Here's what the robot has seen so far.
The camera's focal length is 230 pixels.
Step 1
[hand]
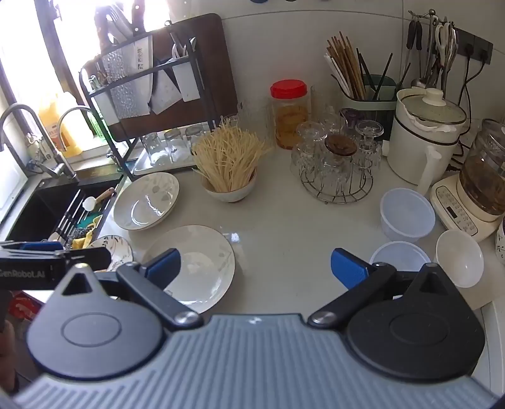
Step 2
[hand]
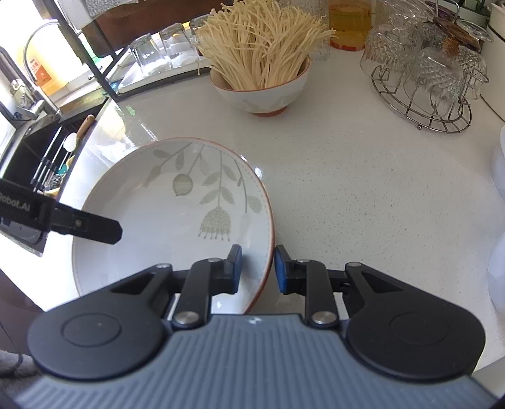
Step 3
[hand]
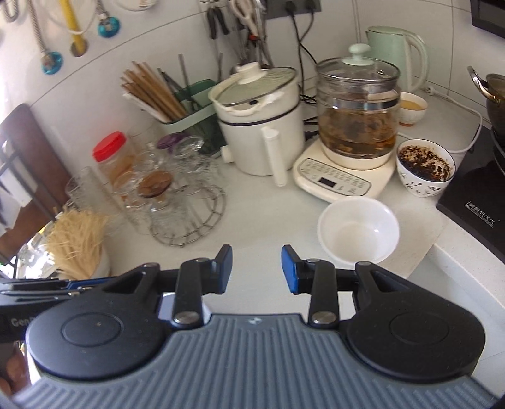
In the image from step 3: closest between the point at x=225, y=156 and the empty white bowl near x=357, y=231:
The empty white bowl near x=357, y=231.
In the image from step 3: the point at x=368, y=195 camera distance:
13.7 inches.
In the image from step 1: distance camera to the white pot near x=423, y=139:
14.8 inches.
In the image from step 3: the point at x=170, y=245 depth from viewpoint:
16.2 inches.
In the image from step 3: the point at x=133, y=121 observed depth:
20.0 inches.
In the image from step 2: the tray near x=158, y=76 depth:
14.8 inches.
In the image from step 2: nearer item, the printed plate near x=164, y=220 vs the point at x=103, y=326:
The point at x=103, y=326.
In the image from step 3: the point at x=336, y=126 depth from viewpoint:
14.3 inches.
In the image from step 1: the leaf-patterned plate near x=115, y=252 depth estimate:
17.5 inches.
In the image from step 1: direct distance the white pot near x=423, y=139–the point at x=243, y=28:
19.2 inches.
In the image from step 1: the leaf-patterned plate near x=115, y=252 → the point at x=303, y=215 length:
16.5 inches.
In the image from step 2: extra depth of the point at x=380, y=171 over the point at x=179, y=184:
1.4 inches.
